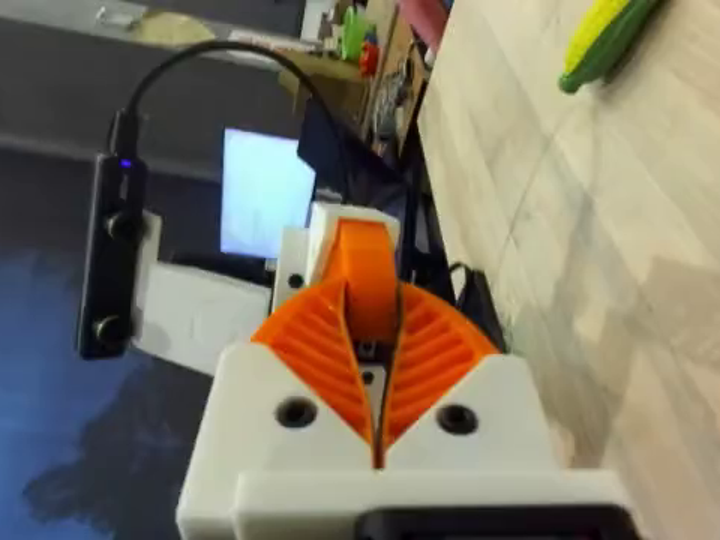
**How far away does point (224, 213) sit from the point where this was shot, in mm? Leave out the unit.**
1925

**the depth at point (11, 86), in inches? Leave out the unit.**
99.8

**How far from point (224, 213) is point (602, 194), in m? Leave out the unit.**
1.706

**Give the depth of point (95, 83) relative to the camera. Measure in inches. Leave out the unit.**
100.2

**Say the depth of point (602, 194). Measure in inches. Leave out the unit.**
13.7

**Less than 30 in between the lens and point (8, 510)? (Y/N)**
N

